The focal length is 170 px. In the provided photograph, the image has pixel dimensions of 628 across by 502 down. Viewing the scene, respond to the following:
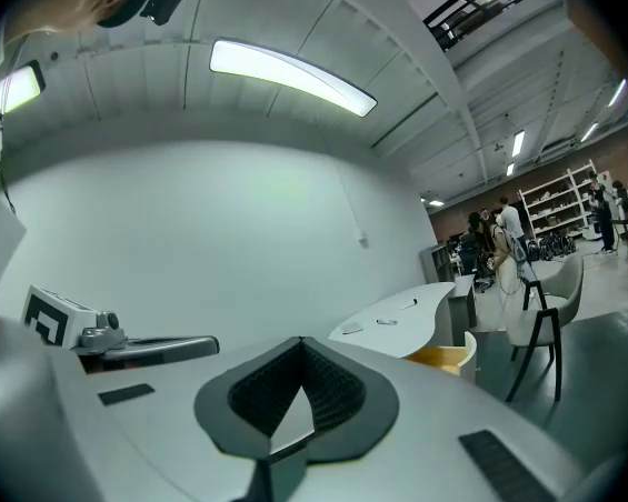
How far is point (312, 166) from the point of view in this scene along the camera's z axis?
4.442 feet

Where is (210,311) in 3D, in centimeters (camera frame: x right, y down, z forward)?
(-50.7, 30.0, 71.8)

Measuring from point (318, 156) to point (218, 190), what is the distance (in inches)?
38.06

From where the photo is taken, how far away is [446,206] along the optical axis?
491.3cm

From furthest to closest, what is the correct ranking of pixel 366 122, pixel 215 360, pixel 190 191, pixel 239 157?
pixel 366 122 → pixel 239 157 → pixel 190 191 → pixel 215 360

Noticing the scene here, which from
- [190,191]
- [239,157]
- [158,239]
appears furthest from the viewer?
[239,157]

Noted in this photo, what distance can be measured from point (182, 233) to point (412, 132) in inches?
99.36

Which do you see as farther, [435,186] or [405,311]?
[435,186]

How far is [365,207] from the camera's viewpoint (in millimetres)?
1582

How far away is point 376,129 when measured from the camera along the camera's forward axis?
1.780 m

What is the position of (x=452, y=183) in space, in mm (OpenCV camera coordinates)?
(3938, -1894, 3865)

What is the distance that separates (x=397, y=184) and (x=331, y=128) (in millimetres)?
1195

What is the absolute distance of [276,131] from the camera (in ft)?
4.100

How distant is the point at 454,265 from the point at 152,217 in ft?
17.978

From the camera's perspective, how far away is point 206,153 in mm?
886

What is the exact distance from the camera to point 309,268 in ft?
3.553

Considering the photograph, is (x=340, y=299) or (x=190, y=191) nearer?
(x=190, y=191)

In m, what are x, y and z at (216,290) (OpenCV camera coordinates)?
(-0.493, 0.200, 0.760)

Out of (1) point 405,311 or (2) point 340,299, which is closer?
(1) point 405,311

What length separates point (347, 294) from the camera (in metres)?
1.194

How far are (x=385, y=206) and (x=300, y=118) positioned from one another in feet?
4.212

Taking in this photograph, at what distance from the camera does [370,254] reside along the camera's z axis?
56.70 inches

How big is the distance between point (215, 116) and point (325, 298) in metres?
1.604
